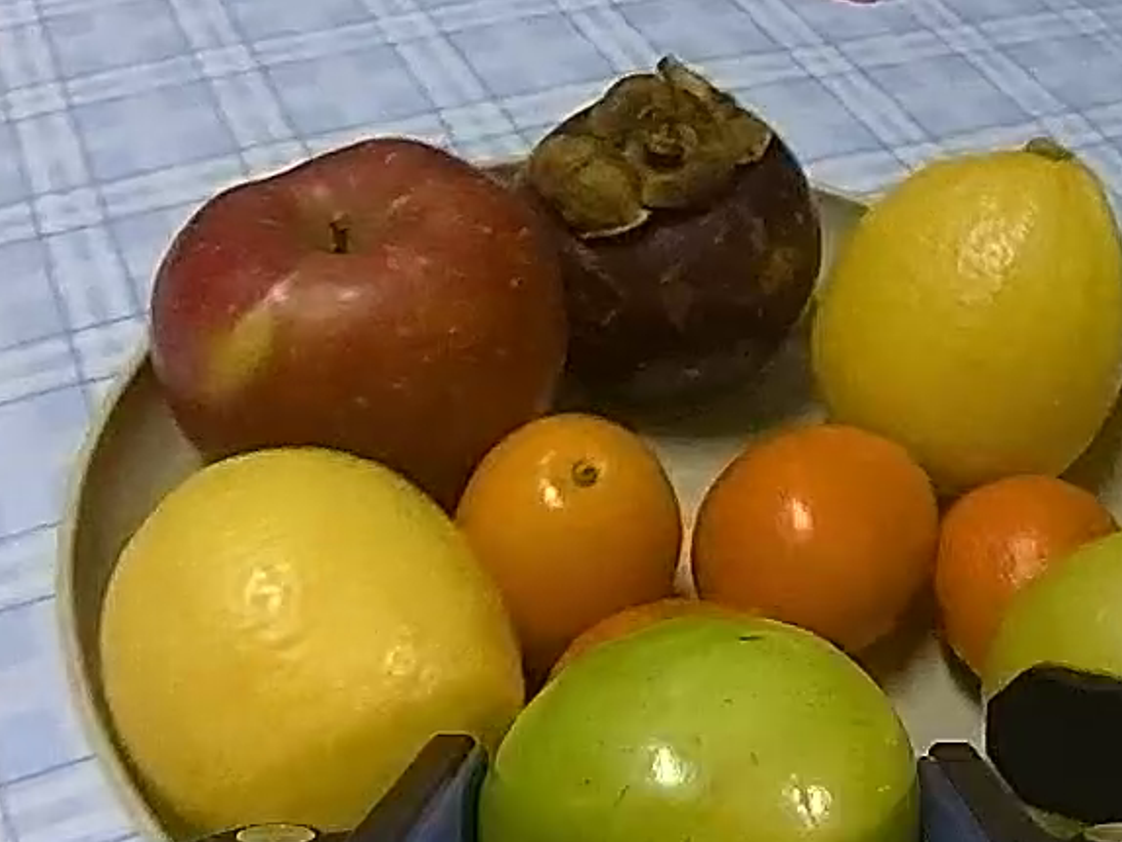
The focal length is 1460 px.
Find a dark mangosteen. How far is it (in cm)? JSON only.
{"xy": [692, 251], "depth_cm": 23.9}
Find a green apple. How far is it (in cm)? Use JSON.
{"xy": [698, 827], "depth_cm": 12.4}
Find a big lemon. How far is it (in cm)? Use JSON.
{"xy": [302, 631], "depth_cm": 16.6}
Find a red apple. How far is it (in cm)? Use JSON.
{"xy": [358, 319], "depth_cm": 20.3}
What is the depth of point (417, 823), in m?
0.116
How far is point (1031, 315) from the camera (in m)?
0.227
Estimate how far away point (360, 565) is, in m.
0.172
